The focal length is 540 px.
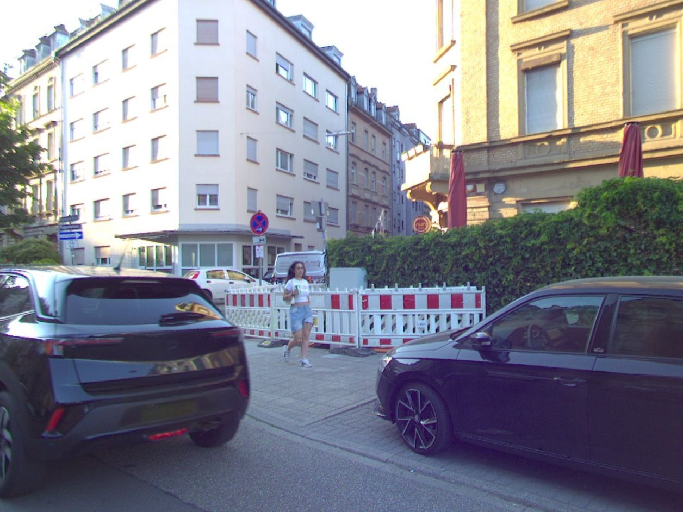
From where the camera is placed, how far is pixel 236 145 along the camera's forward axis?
1149 inches

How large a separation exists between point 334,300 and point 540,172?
8.80 meters

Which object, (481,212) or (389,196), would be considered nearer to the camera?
(481,212)

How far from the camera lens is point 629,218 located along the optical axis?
734cm

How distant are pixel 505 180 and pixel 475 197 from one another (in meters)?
1.06

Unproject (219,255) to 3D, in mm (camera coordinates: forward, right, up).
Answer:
(28891, -6366, 52)

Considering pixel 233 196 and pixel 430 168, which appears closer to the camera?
pixel 430 168

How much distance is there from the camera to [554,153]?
49.7 ft

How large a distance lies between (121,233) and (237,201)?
8.74 metres

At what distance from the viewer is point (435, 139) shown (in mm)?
19019

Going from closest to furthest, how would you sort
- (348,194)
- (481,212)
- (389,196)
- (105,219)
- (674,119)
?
(674,119) → (481,212) → (105,219) → (348,194) → (389,196)

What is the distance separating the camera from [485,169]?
54.3ft

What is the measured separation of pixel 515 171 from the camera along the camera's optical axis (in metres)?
15.7

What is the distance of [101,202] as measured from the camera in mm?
35244

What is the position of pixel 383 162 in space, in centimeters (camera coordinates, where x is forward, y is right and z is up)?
(5208, 403, 876)

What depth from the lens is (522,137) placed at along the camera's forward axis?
15.6 metres

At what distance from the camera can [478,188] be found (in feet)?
54.7

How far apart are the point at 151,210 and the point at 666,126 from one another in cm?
2577

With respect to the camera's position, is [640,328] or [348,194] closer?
[640,328]

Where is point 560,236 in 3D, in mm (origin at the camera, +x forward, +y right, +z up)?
(8058, 3319, 280)

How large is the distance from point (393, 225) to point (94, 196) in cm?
2896

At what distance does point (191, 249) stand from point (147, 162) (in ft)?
19.9

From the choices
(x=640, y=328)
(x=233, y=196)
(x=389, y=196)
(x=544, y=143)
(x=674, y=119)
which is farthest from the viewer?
(x=389, y=196)
